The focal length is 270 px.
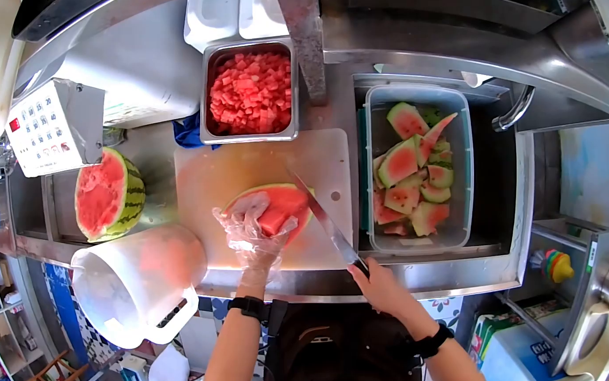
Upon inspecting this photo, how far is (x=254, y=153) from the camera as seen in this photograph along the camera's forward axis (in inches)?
21.50

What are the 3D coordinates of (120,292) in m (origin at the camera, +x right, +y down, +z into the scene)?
(-0.373, 0.204, 0.426)

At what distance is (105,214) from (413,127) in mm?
738

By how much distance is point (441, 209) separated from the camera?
64.8cm

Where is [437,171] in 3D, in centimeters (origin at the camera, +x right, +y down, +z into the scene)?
(33.7, -5.1, 62.9)

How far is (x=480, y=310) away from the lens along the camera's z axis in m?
1.279

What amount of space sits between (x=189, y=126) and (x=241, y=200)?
219 millimetres

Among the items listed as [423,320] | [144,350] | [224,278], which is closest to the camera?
[423,320]

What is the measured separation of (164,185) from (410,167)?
597mm

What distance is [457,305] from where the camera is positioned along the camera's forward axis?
1337 millimetres

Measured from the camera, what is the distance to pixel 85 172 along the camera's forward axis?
1.555 ft

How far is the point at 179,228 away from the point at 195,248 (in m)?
0.058

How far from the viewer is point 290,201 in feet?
1.547

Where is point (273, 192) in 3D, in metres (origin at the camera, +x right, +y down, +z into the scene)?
(-0.056, 0.004, 0.491)

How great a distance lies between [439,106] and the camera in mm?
630

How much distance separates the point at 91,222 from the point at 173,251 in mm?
218

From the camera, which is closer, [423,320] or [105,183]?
[423,320]

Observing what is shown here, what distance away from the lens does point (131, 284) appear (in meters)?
0.319

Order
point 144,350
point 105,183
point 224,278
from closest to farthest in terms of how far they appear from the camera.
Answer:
point 105,183, point 224,278, point 144,350

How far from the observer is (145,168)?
24.02 inches

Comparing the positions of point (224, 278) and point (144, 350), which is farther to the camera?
point (144, 350)

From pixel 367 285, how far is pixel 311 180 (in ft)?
0.754

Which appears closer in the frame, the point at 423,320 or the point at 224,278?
the point at 423,320
